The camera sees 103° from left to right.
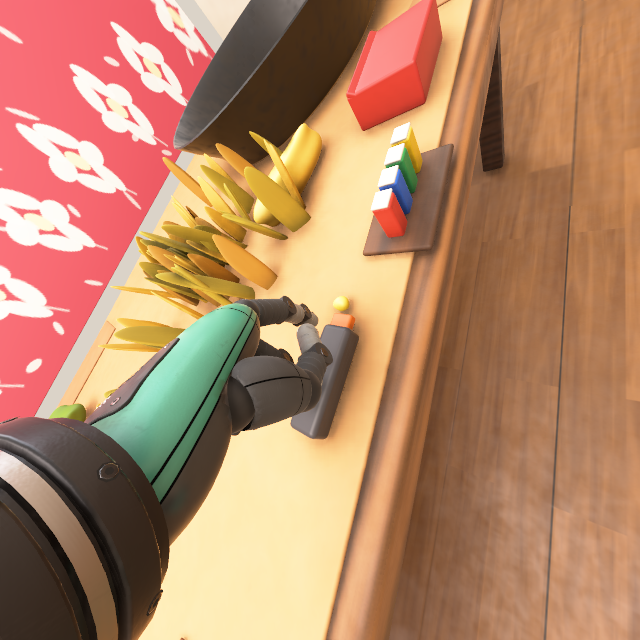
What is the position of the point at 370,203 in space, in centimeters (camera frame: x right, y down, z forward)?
(6.7, -15.5, 33.8)

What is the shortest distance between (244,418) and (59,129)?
5.019 ft

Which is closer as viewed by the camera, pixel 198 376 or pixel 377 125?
pixel 198 376

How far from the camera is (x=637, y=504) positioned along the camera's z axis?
55.8 cm

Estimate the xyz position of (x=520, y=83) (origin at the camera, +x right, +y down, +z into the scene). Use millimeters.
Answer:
(904, -1066, 1145)

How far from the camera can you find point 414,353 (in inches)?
9.37

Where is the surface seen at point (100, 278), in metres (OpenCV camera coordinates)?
(-0.956, -0.181, 1.106)

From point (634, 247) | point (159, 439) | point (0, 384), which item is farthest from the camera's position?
point (0, 384)

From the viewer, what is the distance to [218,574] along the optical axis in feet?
0.850

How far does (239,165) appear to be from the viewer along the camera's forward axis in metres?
0.506

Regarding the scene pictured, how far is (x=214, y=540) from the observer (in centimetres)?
27.8

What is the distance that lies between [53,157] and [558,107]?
1974 mm

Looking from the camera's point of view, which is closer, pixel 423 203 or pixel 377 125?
pixel 423 203

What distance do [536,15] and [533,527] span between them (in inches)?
84.95

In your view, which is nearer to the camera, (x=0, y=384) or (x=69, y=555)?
(x=69, y=555)

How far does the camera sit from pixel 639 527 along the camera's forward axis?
0.546m

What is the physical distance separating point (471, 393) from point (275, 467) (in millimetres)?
762

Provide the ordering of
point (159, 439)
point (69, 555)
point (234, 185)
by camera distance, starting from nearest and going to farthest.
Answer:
point (69, 555) < point (159, 439) < point (234, 185)

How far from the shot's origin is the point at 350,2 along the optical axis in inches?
18.33

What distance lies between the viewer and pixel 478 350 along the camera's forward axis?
844mm

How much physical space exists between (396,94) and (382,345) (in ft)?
1.148

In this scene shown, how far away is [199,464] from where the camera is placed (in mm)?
70

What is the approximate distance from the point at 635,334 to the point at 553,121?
0.884m
